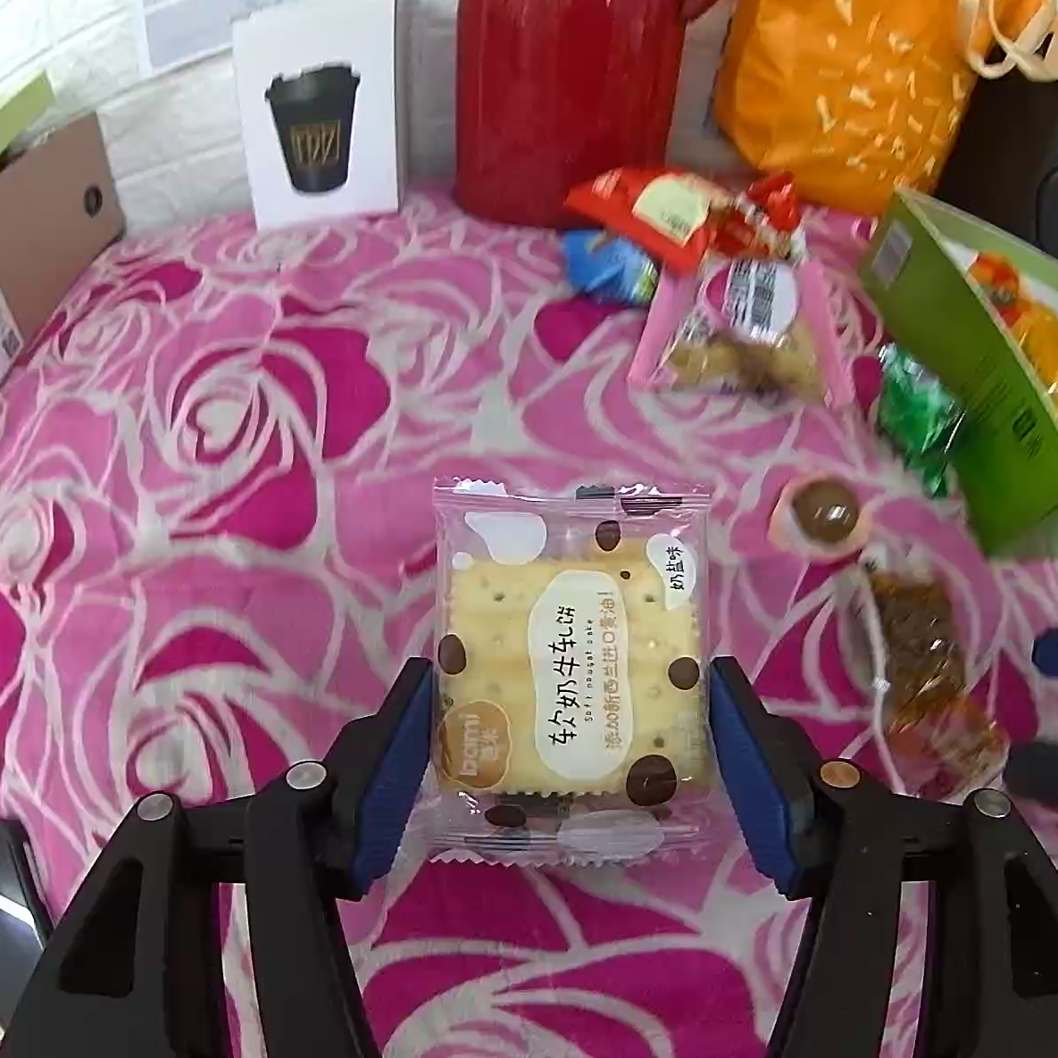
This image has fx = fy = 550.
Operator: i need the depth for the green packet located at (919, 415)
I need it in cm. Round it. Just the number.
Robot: 20
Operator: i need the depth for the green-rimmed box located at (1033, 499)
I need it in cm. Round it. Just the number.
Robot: 17
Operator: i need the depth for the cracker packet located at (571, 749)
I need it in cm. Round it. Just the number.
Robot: 10
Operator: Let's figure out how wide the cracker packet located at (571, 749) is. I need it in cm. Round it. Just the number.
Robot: 6
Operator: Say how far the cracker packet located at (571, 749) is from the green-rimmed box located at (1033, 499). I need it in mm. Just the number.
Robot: 208
